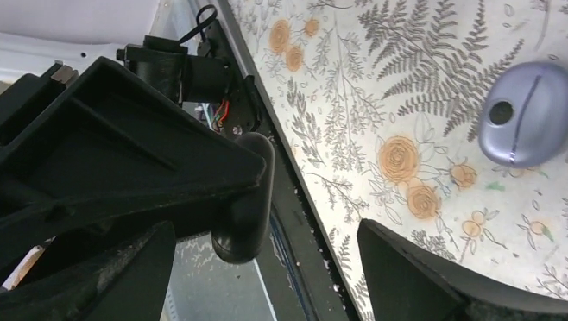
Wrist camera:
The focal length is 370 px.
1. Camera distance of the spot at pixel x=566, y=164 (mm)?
229 millimeters
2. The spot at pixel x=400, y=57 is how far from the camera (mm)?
318 millimeters
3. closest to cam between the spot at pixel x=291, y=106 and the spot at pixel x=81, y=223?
The spot at pixel x=81, y=223
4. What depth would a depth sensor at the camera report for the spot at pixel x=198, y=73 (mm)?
481 millimeters
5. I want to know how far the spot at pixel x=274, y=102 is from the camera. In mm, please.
455 millimeters
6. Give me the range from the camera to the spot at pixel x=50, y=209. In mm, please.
117 millimeters
